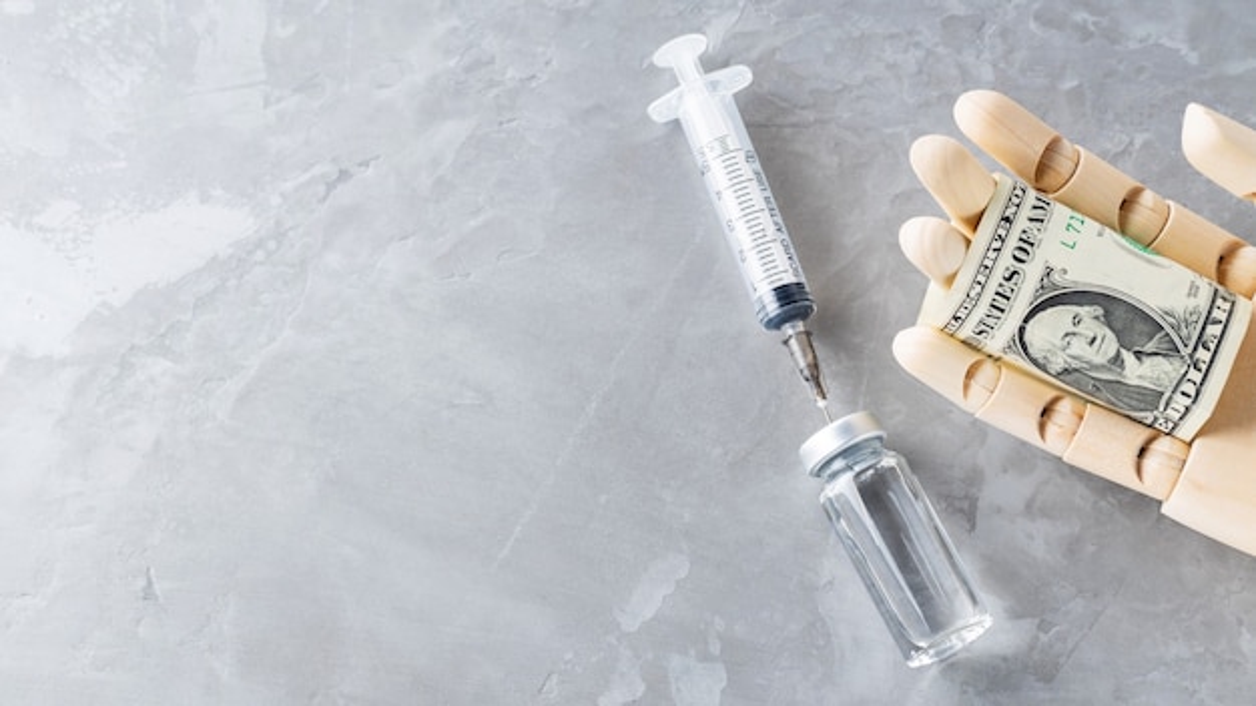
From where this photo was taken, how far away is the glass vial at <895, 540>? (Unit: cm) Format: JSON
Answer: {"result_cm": 47.1}
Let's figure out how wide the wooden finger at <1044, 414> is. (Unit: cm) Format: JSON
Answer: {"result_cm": 1.4}
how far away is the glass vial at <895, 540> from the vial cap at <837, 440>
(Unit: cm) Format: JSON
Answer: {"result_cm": 3.3}
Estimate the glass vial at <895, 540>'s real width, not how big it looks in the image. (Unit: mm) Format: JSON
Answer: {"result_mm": 22}
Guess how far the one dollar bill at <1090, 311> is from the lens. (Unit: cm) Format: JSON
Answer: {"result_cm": 43.7}
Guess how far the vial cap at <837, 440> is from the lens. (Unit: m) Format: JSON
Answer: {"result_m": 0.457}
